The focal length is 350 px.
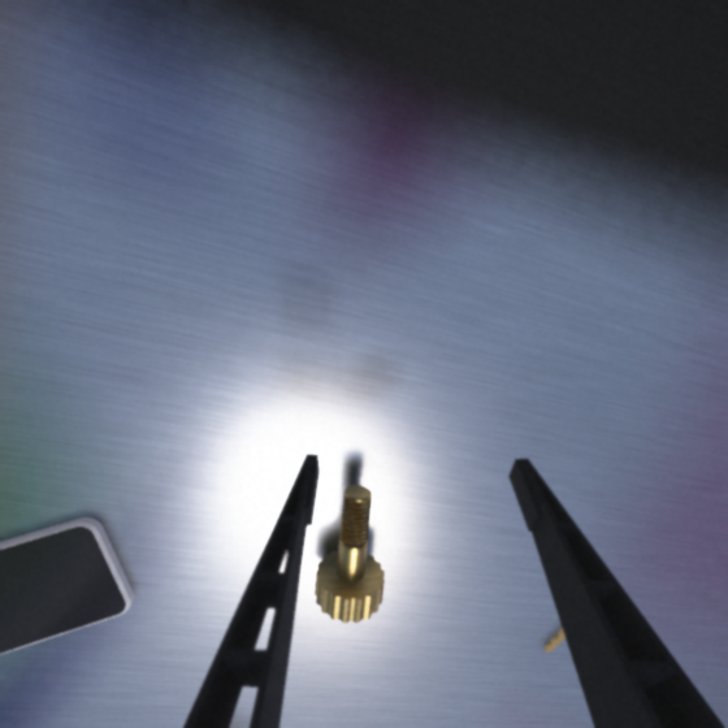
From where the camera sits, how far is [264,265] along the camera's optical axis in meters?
0.224

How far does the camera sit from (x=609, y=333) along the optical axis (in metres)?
0.271

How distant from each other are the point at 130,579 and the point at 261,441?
0.133 m

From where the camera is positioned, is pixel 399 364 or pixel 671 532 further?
pixel 671 532

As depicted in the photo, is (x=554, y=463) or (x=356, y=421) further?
(x=554, y=463)

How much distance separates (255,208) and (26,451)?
209 mm

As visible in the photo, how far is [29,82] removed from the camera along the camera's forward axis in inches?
7.47

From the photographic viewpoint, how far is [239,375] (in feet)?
0.766

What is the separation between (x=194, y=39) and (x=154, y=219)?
101 mm

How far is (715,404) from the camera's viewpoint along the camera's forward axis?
11.74 inches

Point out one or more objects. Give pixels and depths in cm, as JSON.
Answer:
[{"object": "bolt", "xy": [350, 577], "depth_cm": 23.4}]

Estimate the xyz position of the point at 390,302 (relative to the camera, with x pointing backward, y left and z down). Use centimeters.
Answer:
(-24.1, -1.8, -4.2)

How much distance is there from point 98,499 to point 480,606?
11.91 inches

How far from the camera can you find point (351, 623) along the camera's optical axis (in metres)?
0.280

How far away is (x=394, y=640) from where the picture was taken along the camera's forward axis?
28.9 centimetres

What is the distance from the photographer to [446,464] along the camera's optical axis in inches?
10.58

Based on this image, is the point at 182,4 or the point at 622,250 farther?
the point at 622,250

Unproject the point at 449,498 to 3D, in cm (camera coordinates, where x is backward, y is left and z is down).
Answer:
(-27.4, -6.6, 10.4)
